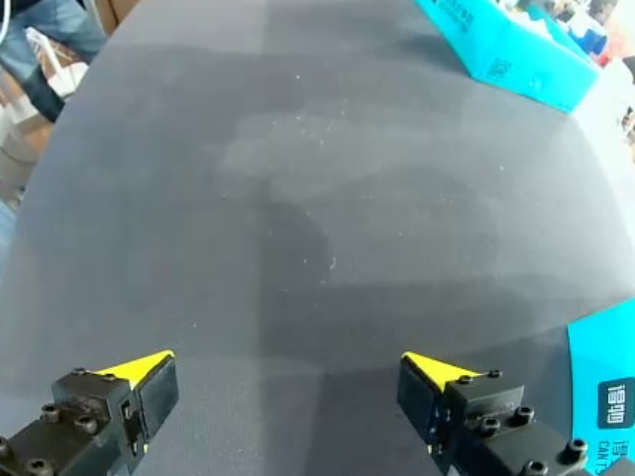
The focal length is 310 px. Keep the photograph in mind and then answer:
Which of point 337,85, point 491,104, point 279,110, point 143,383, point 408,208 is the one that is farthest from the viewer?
point 491,104

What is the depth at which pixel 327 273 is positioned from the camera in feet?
0.870

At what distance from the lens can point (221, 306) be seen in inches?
9.47

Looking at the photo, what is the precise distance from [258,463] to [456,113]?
1.535 ft

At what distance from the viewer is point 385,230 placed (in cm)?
29.1

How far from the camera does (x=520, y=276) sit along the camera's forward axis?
0.293 meters

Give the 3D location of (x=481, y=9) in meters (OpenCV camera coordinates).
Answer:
(0.289, -0.384, 0.368)

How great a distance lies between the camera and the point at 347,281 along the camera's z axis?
26.5 centimetres

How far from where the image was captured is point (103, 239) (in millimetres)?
247

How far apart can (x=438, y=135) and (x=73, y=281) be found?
0.439m

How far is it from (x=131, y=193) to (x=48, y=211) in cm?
11.2

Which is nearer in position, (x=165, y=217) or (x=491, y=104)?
(x=165, y=217)

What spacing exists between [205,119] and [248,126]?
0.172 feet

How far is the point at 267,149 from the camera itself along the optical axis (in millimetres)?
312

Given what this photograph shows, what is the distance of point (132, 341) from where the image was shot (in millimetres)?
215

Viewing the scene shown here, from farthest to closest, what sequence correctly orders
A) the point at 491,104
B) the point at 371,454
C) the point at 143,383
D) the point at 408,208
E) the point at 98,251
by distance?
the point at 491,104, the point at 408,208, the point at 98,251, the point at 371,454, the point at 143,383

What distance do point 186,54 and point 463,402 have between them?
1.632ft

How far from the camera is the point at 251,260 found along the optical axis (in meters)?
0.261

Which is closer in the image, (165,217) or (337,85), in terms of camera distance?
(165,217)

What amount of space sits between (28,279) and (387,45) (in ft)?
1.967

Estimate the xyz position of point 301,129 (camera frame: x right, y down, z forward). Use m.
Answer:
(-0.016, -0.120, 0.330)

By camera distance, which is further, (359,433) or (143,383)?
(359,433)

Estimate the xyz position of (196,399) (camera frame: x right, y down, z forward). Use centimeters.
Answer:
(-9.2, 12.7, 20.6)
